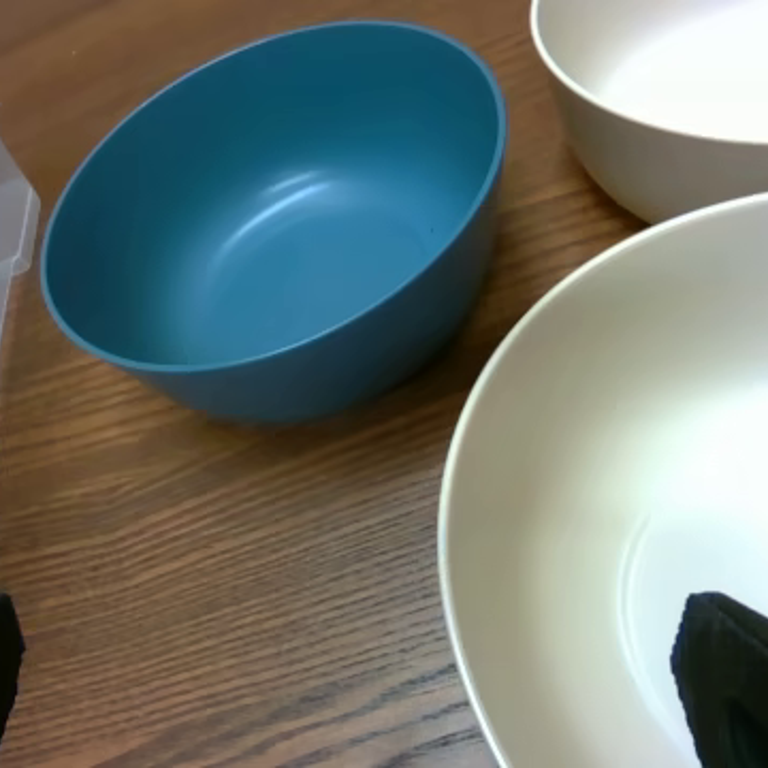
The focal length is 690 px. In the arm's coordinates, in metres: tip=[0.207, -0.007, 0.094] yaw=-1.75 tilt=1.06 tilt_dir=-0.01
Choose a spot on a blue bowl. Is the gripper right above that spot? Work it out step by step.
Blue bowl: at (269, 237)
Spot straight below the gripper: (455, 740)
Offset right in the picture: about -0.064 m
Offset up in the picture: about 0.198 m
Picture right, in the arm's axes = (cos(yaw), sin(yaw)) = (cos(-1.75), sin(-1.75)) = (-0.178, -0.984)
Picture up, in the arm's axes = (-sin(yaw), cos(yaw)) = (0.984, -0.178)
Move = offset right * picture right + offset up * picture up = -0.064 * (-0.178, -0.984) + 0.198 * (0.984, -0.178) = (0.206, 0.028) m
New position = tip + move = (0.207, -0.007) + (0.206, 0.028) = (0.413, 0.021) m
Length of the move = sqrt(0.206^2 + 0.028^2) = 0.208 m
Lined up (within 0.02 m)? 0.208 >= 0.02, so no
